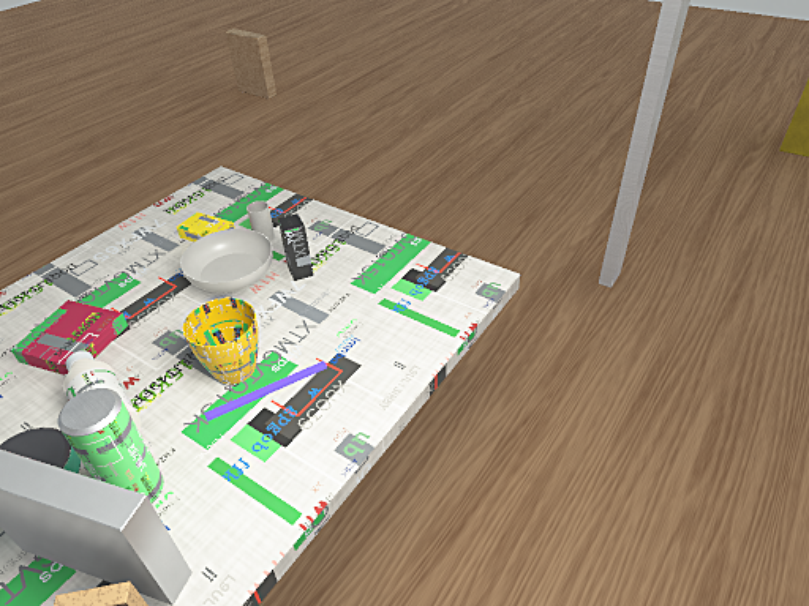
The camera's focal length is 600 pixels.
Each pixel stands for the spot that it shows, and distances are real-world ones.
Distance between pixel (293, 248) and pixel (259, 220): 115 mm
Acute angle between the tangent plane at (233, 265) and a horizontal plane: 0 deg
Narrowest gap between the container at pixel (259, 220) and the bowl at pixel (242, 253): 20 mm
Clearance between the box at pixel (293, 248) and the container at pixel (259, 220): 77 mm
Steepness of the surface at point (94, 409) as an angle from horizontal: 0 deg
